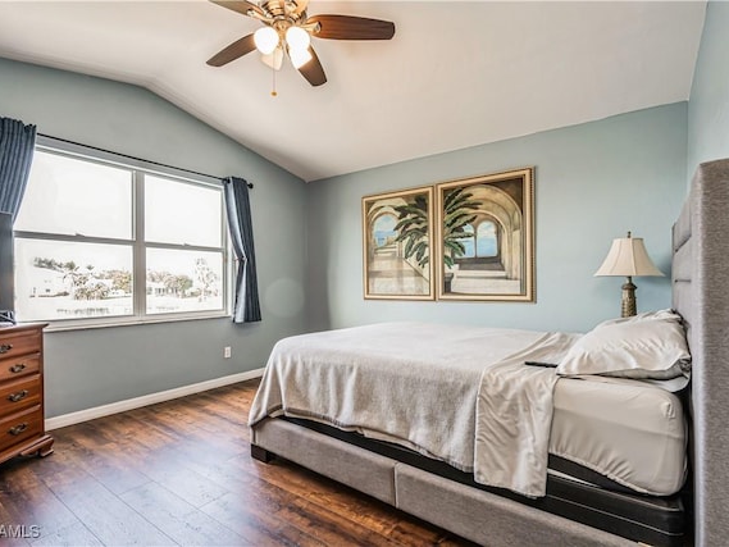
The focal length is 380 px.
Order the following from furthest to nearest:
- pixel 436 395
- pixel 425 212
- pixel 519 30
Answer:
pixel 425 212 → pixel 519 30 → pixel 436 395

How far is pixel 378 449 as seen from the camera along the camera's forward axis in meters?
1.88

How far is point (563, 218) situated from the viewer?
3.32m

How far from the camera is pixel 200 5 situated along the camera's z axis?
248 centimetres

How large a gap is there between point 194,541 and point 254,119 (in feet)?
11.4

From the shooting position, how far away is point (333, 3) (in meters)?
2.36

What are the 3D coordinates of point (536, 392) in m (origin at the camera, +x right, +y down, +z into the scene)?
(0.65, 0.45, 1.45)

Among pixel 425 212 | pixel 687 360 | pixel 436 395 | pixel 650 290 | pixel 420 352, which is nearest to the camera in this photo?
pixel 687 360

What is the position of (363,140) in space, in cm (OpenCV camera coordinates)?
(-1, -138, 395)

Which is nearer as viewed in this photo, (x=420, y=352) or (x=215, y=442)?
(x=420, y=352)

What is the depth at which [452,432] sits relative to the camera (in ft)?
5.32

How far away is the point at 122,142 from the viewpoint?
3.39 metres

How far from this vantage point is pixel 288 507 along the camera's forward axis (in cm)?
191

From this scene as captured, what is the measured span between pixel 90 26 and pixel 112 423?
2943mm

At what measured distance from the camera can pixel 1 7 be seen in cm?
232

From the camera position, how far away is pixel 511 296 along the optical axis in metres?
3.56

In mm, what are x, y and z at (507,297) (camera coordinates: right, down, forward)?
(1348, 229, 3582)

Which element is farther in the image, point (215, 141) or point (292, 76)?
point (215, 141)

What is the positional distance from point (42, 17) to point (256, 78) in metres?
1.40

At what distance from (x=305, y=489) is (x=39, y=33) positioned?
345 cm

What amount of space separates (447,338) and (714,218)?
165 centimetres

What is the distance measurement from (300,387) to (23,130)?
2800mm

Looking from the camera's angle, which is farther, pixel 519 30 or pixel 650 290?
pixel 650 290
